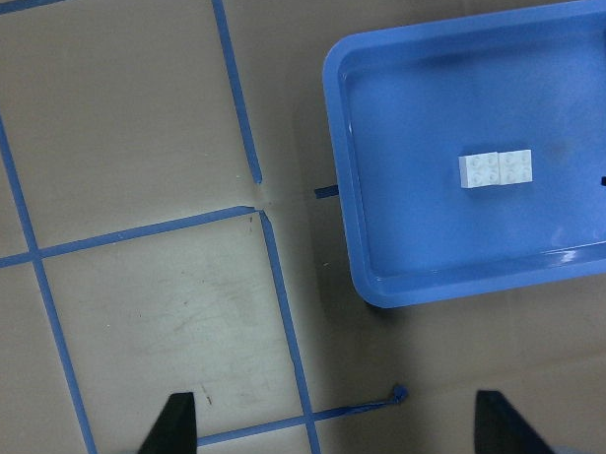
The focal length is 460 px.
**Range to the point at (192, 104)? I need it in centimeters. Number only.**
46.0

**Give me the depth of the point at (387, 347). I need it in centimeters. Number only.**
49.5

**How far is the point at (591, 64) from where the picture was taken? I need it in centimeters. Number only.**
46.9

**How far do you reckon the point at (192, 104) is from the point at (48, 334)? I need it in centimeters. Number only.**
28.5

